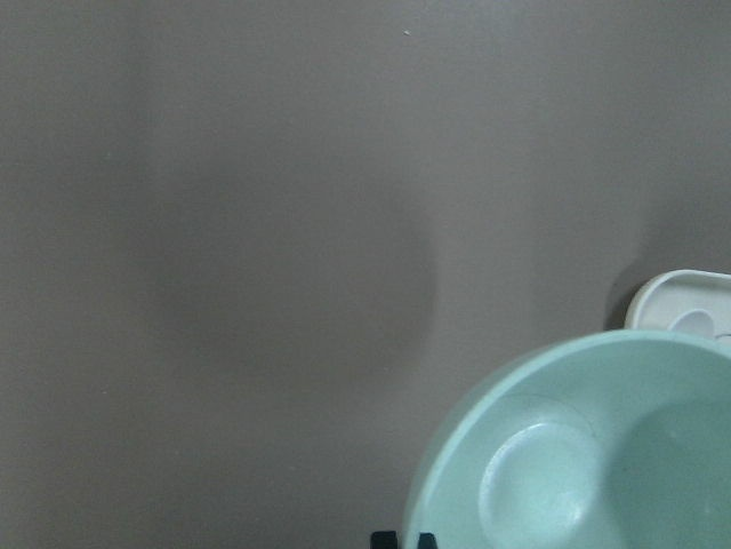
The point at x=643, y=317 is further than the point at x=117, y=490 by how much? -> 5.6 centimetres
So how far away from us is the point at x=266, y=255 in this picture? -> 26.3 centimetres
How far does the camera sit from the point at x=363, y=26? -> 26.8 centimetres
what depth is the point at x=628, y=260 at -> 31.0 centimetres
